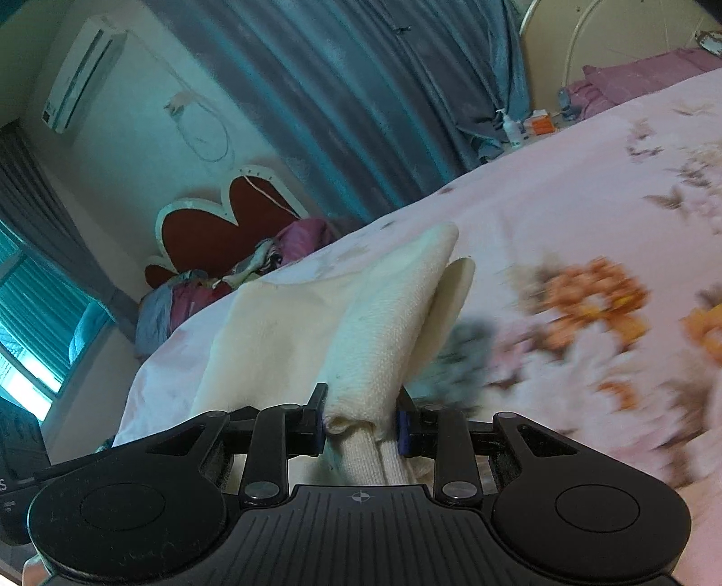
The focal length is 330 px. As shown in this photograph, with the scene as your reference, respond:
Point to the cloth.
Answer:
(266, 334)

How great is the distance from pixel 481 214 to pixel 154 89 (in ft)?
6.270

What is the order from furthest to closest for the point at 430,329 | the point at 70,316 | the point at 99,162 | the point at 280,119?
the point at 70,316 → the point at 99,162 → the point at 280,119 → the point at 430,329

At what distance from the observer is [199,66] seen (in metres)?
1.219

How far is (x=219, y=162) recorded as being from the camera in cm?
159.8

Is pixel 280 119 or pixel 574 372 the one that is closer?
pixel 574 372

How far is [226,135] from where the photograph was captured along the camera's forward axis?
1.497 meters

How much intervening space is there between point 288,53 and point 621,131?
1376 mm

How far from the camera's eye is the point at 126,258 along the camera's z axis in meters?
2.143

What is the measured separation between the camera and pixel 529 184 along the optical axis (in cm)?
37.2

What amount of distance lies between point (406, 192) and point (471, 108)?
0.527 metres

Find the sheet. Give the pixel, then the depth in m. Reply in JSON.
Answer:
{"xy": [563, 189], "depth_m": 0.334}

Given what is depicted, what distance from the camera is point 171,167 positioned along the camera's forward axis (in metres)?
1.626

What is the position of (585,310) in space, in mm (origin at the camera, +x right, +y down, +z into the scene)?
(187, -1, 234)

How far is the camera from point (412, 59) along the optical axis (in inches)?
43.39

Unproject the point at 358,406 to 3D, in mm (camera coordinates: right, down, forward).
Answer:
(0, 33, 117)

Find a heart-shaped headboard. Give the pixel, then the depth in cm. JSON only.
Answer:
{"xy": [216, 221], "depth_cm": 180.9}

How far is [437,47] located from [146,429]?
163.6 centimetres

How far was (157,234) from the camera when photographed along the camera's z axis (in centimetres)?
190.9

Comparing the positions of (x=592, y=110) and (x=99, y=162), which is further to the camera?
(x=99, y=162)
